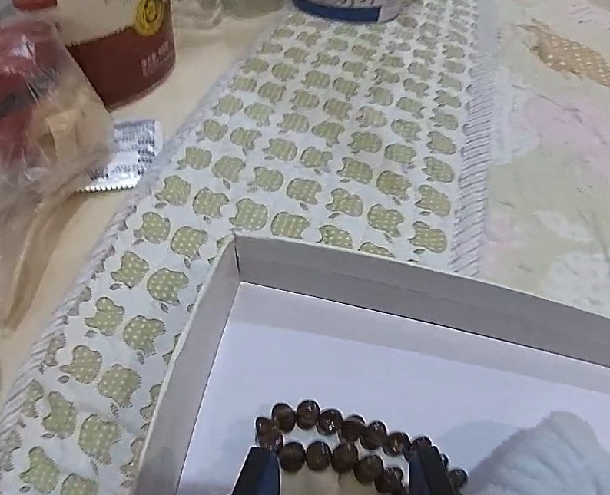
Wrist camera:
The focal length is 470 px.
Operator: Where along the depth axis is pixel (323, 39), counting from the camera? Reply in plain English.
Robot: It's 34.8 cm away.
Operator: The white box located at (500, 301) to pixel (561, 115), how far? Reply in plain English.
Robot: My estimate is 22.5 cm.
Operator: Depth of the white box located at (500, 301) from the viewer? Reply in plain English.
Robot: About 18.6 cm.
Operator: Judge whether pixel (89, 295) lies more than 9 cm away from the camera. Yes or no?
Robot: Yes.
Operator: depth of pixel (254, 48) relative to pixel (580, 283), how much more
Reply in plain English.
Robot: I'd say 10.8 cm.
